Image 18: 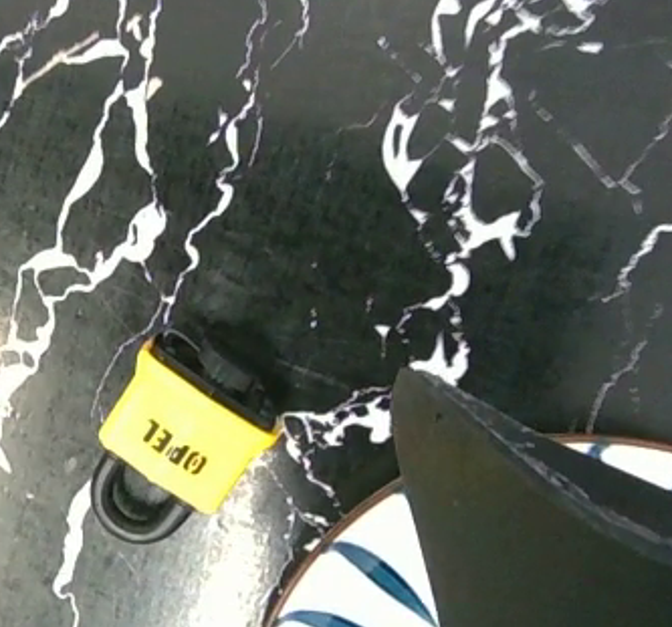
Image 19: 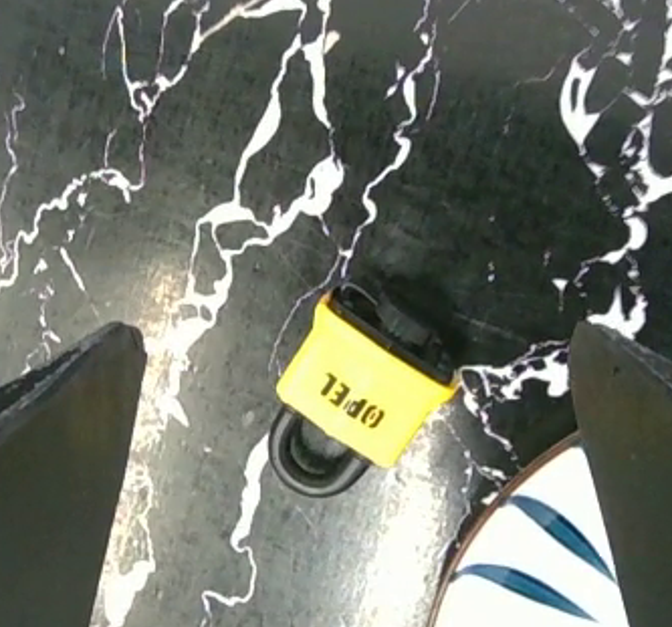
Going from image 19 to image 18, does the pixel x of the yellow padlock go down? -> yes
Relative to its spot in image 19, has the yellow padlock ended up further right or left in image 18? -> left
